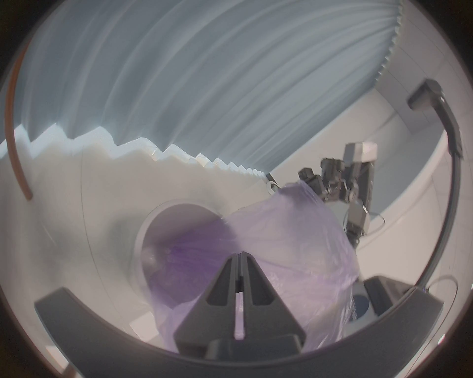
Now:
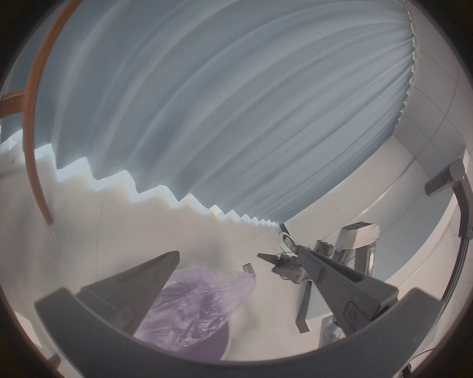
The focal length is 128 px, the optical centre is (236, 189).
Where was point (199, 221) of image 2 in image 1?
[187, 171]
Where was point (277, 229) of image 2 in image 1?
[264, 179]
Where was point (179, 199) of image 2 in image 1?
[162, 150]
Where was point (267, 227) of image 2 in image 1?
[254, 176]
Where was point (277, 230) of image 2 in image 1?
[264, 180]
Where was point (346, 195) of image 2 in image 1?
[328, 141]
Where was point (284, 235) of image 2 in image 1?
[272, 184]
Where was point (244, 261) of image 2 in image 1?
[239, 206]
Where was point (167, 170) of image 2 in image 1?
[145, 116]
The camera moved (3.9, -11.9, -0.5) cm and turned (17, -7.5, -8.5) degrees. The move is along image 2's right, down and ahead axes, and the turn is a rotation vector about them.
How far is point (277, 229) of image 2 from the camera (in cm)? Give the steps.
Match in image 1: (264, 179)
Lens distortion: small
With the camera's turn undone = (264, 179) rotated by (-17, 7.5, 8.5) degrees = (282, 224)
Parallax in x = 282 - 277 = 5 px, too small to triangulate
Estimated depth ~ 182.1 cm
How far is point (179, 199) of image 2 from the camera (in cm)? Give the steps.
Match in image 1: (162, 150)
Lens distortion: too large to triangulate
Estimated depth ~ 62.5 cm
